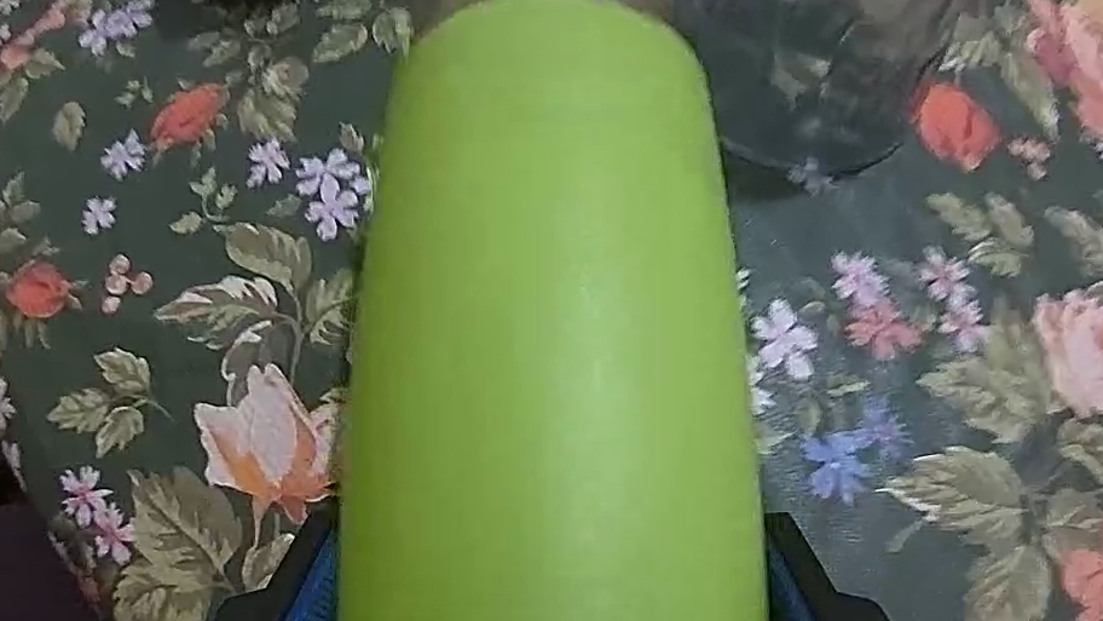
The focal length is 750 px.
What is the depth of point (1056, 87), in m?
0.182
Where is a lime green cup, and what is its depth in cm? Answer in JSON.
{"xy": [554, 415], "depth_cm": 8.1}
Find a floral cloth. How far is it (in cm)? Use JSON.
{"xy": [179, 270], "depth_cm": 16.8}
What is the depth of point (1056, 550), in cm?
13.6
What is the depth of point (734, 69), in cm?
15.6
